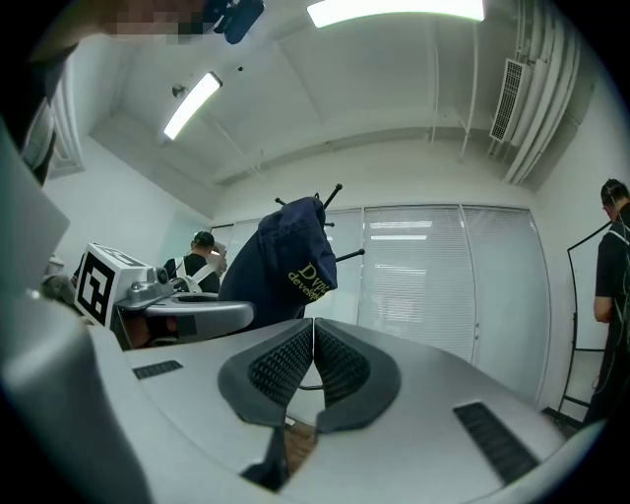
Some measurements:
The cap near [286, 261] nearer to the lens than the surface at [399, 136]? yes
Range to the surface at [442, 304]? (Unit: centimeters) 105.0
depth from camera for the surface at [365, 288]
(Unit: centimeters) 136.9
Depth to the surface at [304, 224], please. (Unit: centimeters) 14.7
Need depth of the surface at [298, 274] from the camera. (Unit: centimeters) 15.0
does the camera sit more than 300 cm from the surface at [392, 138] no
